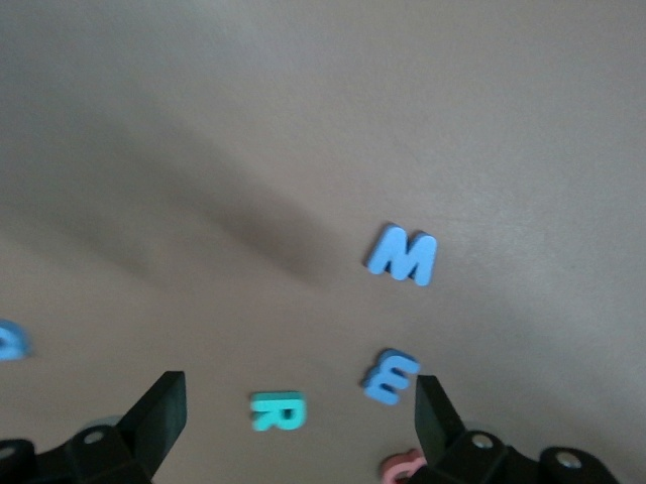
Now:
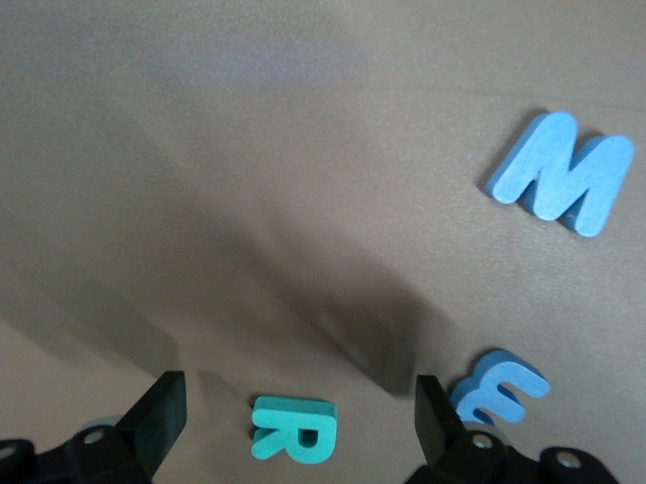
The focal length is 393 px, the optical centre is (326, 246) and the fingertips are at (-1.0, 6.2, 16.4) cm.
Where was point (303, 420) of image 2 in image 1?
[284, 404]
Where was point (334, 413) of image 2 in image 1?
[302, 397]
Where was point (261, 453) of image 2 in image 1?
[260, 427]
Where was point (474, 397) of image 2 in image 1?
[379, 378]
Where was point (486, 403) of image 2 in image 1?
[386, 380]
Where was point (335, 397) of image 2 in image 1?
[302, 388]
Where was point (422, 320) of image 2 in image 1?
[344, 336]
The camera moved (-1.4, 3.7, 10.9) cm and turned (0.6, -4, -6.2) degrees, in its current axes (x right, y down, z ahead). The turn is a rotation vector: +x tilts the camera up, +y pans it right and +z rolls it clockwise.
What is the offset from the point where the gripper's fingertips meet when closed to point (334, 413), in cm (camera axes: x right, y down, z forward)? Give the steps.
Same point in image 1: (302, 397)
Lens distortion: small, but the shift is too small to rely on once the turn is undone
Depth ≈ 15.4 cm
Right of the camera = (x - centre x) * depth / focal length = (334 - 326) * 15.4 / 393 = 0.3 cm
Down from the camera = (y - centre y) * depth / focal length = (413 - 246) * 15.4 / 393 = 6.5 cm
From the fingertips = (right, down, depth) - fingertips = (0.3, 6.5, 15.4) - (-1.0, 6.2, 16.4) = (1.3, 0.3, -1.0) cm
Between the fingers? yes
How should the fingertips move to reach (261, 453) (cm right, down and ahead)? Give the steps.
Same point in image 1: (260, 427)
Lens distortion: small
Without the rotation = (260, 427) rotated by (-0.6, 4, 6.2) degrees = (268, 423)
Disparity in y = 423 - 453 = -30 px
Pixels from centre = 423 - 246 = 177 px
Depth = (focal length * move down - pixels from centre * move ahead) / disparity = (393 * 3.7 - 177 * 10.9) / (-30) = (1454.1 - 1929.3) / (-30) = -475.2 / (-30) = 15.8 cm
Right of the camera = (x - centre x) * depth / focal length = (261 - 326) * 15.8 / 393 = -2.6 cm
Down from the camera = (y - centre y) * depth / focal length = (453 - 246) * 15.8 / 393 = 8.3 cm
From the fingertips = (right, down, depth) - fingertips = (-2.6, 8.3, 15.8) - (-1.0, 6.2, 16.4) = (-1.6, 2.1, -0.6) cm
Between the fingers? no
